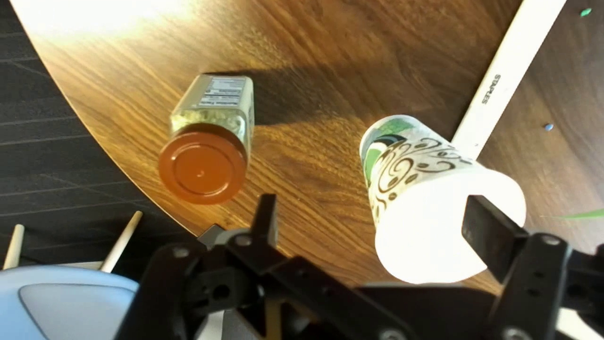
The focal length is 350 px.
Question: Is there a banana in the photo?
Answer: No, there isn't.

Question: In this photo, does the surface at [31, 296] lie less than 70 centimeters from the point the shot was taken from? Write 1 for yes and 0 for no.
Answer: 0

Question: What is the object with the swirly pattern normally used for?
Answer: It is a cup, normally used for holding drinks.

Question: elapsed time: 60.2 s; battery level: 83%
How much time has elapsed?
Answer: The elapsed time is 60.2 s.

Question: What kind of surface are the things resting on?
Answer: They are resting on a brown wooden tabletop with a curved edge.

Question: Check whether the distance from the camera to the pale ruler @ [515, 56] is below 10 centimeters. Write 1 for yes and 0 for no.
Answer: 0

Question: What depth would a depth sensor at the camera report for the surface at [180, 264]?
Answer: 10.1 centimeters.

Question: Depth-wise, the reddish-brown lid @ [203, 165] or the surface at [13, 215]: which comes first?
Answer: The reddish-brown lid @ [203, 165].

